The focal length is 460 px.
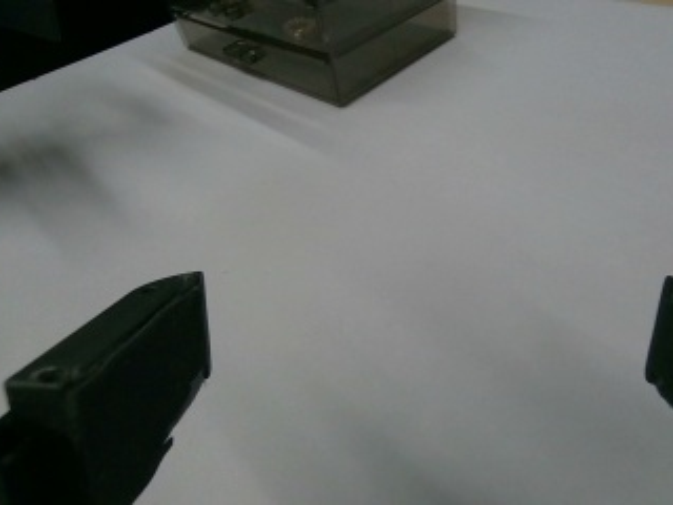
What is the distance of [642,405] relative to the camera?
0.14 meters

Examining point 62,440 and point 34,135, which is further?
point 34,135

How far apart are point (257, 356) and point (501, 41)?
302 millimetres

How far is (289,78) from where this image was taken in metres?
0.36

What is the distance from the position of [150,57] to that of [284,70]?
205 mm

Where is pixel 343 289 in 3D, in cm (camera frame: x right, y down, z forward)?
(0.4, 1.7, 21.1)

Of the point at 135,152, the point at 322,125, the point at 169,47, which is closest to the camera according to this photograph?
the point at 322,125

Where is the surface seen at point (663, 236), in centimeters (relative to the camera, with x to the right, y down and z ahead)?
(14.3, -0.7, 18.6)

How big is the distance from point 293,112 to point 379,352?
21.5 centimetres

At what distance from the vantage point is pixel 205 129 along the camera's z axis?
349 mm

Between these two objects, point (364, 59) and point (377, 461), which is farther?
point (364, 59)

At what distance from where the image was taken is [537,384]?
0.521 feet

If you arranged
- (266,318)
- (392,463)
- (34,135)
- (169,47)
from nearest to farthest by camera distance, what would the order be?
(392,463) < (266,318) < (34,135) < (169,47)

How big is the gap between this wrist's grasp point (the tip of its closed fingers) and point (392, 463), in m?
0.08

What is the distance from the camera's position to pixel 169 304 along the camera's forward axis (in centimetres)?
7.7

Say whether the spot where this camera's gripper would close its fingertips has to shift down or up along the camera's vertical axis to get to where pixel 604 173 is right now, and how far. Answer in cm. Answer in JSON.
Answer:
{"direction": "up", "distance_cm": 4.7}

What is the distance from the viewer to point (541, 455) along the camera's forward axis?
0.14 metres

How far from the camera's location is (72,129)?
1.317 ft

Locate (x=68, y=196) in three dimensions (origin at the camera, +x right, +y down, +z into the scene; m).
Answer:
(-0.180, -0.038, 0.327)

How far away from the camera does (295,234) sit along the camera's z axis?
24.5cm

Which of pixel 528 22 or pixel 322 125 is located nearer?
pixel 322 125

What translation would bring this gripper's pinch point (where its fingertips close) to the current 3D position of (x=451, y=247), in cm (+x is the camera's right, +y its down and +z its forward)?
(3.5, -0.9, 10.2)

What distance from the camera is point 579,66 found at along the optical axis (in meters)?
0.29

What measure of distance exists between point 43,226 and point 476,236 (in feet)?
0.89

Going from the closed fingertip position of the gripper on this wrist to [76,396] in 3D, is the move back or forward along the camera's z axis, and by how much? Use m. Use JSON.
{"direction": "back", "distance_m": 0.053}

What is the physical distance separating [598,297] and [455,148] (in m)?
0.12

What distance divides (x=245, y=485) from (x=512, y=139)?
0.22 metres
